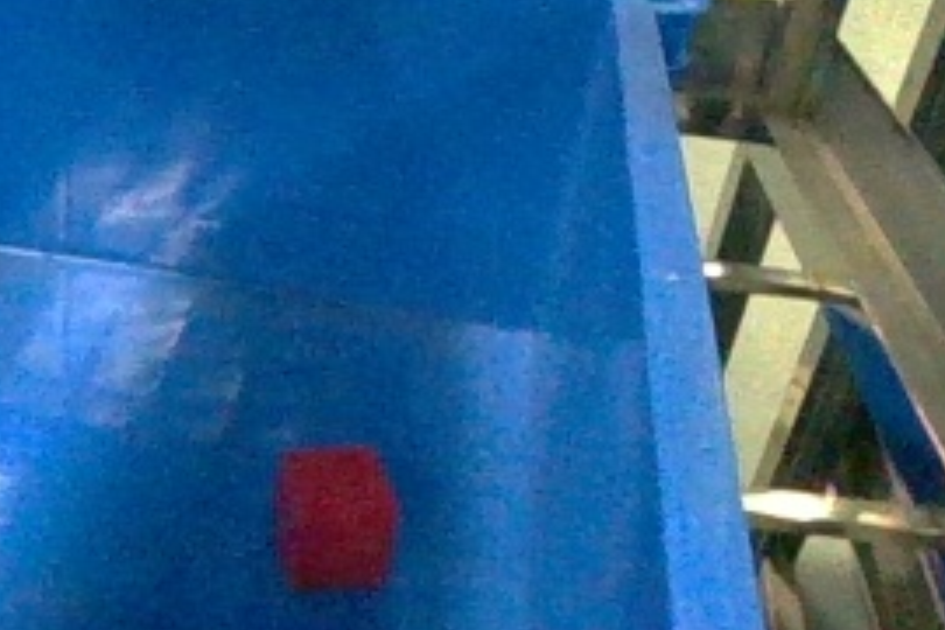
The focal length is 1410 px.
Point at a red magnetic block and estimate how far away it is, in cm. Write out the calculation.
Location: (334, 498)
Endpoints: (337, 449), (337, 589)
Size in the image = 589 − 449 = 140 px
True size ≈ 4.9 cm
Distance = focal length × true size ÷ size in the image = 1410 × 4.9 ÷ 140 = 49.4 cm
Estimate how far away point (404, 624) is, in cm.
48.7
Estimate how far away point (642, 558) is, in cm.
30.3
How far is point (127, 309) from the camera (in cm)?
64.5
